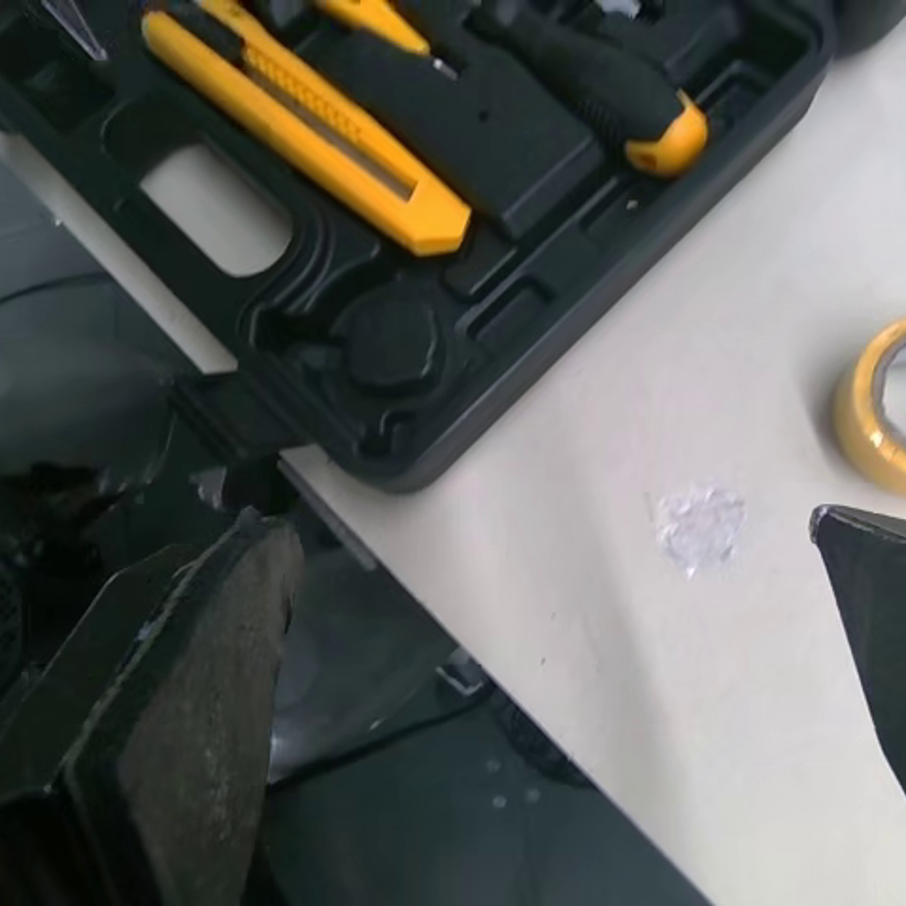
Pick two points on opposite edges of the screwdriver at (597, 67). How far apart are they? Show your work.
True size ≈ 2.0 cm
Endpoints: (568, 102), (616, 46)
Size in the image = √((616 - 568)² + (102 - 46)²) = 74 px
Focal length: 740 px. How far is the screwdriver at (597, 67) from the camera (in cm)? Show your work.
Distance from the camera = focal length · true size / size in the image = 740 · 2.0 / 74 = 20.0 cm
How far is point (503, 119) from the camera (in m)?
0.21
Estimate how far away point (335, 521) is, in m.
0.20
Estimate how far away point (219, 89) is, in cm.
22.1
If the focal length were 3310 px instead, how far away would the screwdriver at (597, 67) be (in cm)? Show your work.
Distance from the camera = focal length · true size / size in the image = 3310 · 2.0 / 74 = 89.5 cm
